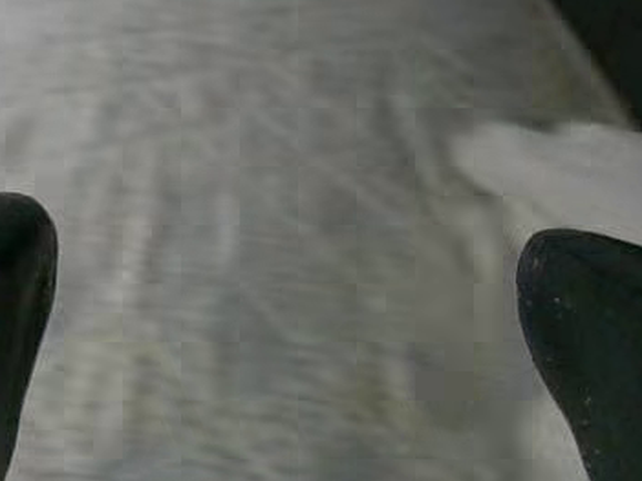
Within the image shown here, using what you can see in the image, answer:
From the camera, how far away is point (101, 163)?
2.220 ft

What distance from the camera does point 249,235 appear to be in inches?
26.13

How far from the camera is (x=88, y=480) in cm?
45.1

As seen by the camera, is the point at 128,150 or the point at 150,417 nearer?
the point at 150,417

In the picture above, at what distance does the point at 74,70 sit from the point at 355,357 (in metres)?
0.450

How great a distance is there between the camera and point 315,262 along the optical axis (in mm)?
662

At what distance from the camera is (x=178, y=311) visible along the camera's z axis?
22.46 inches

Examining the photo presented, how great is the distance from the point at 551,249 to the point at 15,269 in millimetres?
66

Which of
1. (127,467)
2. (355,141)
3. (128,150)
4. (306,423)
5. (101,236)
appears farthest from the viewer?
(355,141)

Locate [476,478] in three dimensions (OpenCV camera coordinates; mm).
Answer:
(107, 167, 546)

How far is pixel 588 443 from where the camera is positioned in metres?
0.093

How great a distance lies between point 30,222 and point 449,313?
1.957 feet

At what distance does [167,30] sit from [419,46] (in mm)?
368

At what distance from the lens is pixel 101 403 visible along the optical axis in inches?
19.37

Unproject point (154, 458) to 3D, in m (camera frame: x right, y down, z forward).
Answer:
(-0.107, 0.139, 0.475)

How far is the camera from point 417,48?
1.058m

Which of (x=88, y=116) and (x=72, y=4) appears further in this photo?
(x=72, y=4)

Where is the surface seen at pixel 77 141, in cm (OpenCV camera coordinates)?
(-23.5, -9.4, 69.2)

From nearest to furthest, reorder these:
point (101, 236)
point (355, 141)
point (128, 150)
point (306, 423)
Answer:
point (306, 423)
point (101, 236)
point (128, 150)
point (355, 141)

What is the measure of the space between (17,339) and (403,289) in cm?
59.4

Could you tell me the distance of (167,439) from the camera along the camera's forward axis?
488mm

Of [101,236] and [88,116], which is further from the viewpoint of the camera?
[88,116]

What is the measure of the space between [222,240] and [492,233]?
22.8cm
